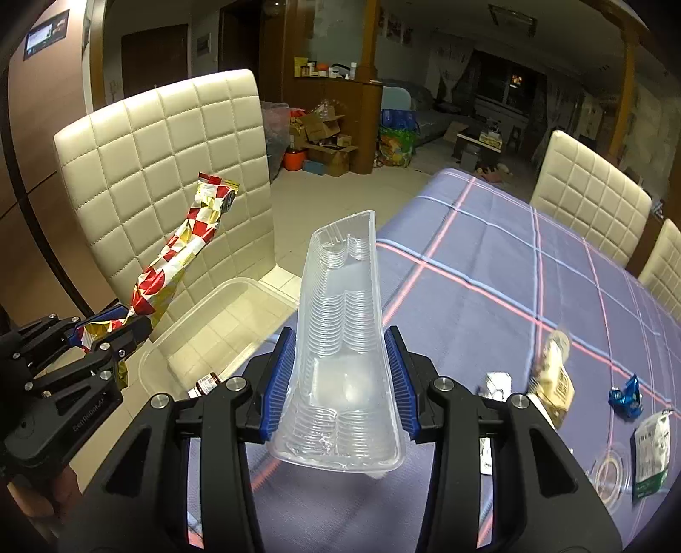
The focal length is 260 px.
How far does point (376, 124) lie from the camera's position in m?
2.009

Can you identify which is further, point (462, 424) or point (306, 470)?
point (306, 470)

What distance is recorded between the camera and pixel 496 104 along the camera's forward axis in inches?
154.82

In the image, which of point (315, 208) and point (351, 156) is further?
point (351, 156)

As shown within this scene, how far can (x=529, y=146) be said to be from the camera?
12.451ft

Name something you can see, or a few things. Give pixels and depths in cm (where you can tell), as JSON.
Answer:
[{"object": "table", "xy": [489, 264], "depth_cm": 29.5}, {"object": "plastic tray", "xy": [340, 340]}, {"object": "chair", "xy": [161, 169], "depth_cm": 32.3}, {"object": "clear bin", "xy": [221, 314]}]

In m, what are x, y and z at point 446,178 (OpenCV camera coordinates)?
(0.221, -0.198, 0.488)

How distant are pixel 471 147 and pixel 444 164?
1.359ft

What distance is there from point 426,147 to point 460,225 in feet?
11.193

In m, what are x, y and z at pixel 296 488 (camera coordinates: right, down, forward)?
(-0.027, 0.136, 0.123)

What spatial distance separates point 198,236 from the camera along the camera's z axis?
18.4 centimetres

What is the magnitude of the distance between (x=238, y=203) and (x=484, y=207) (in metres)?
0.469

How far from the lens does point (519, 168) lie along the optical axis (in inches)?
134.67

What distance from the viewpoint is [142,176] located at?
29.8 centimetres

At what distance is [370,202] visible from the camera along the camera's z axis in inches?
75.01

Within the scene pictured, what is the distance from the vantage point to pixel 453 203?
40.3cm

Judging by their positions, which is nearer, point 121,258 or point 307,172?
point 121,258

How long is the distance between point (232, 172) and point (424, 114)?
160.66 inches
